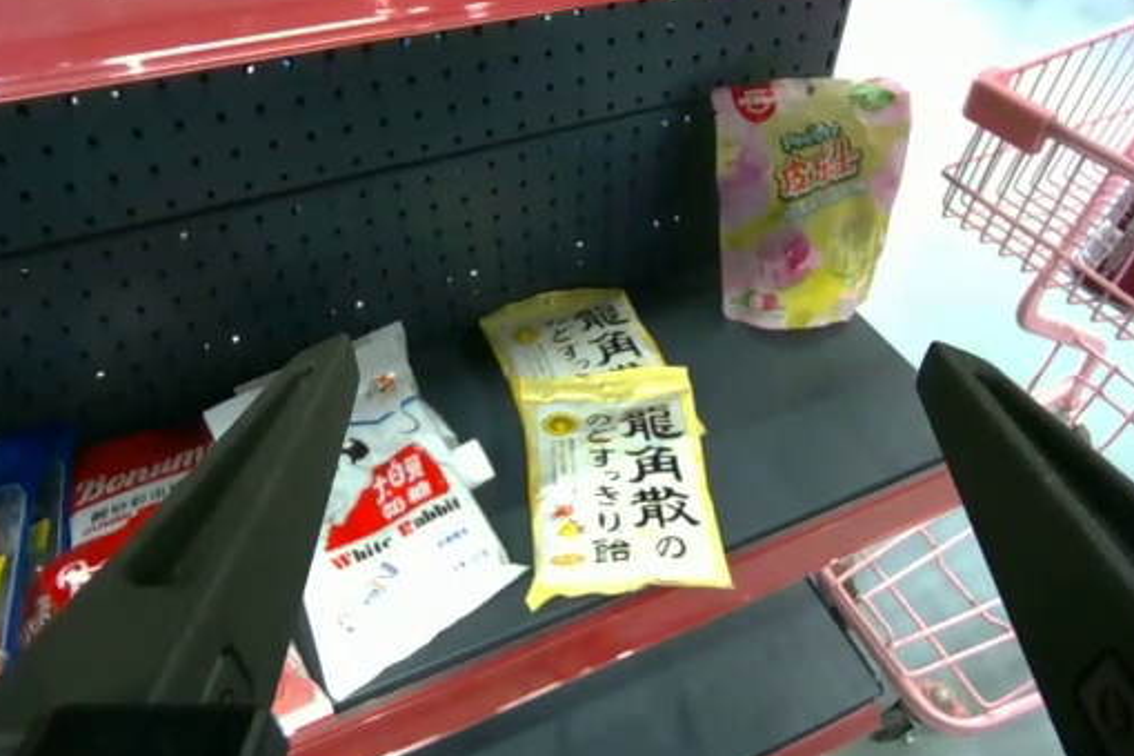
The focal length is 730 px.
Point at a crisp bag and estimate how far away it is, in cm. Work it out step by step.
Position in the image: (814, 132)
Edge pixels: (810, 78), (822, 322)
Size in pixels = sqrt((822 - 810)^2 + (322 - 78)^2) = 244 px
Real size: about 20.2 cm
Depth = focal length * real size / size in pixels = 730 * 20.2 / 244 = 60.4 cm
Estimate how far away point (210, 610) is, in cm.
7.7
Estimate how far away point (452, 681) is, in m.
0.451
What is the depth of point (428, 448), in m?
0.504
